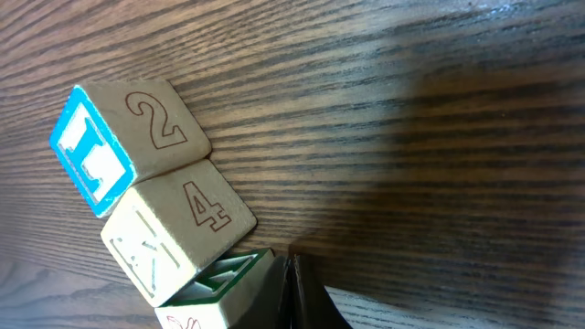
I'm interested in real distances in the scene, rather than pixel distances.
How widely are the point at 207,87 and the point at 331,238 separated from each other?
0.063 meters

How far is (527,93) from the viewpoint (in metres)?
0.061

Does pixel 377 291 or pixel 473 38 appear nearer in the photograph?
pixel 473 38

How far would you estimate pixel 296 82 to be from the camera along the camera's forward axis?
0.083 metres

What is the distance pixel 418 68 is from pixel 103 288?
0.192 metres

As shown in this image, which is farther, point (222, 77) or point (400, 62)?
point (222, 77)

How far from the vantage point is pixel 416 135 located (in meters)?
0.073

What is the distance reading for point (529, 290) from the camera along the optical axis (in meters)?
0.071

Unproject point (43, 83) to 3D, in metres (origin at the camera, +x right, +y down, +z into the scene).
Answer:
(-0.117, -0.038, 0.140)

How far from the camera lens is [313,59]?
80 millimetres

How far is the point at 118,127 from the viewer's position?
0.259 ft

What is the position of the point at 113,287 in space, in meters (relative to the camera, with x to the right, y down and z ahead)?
(-0.097, 0.068, 0.161)

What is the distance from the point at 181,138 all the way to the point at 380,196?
0.063 metres

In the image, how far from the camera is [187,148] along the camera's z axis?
0.093m

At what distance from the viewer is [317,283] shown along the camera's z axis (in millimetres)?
73

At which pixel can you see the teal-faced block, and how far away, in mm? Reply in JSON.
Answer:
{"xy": [129, 137], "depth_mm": 80}

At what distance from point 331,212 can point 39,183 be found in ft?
0.573

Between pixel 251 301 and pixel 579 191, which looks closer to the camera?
pixel 579 191
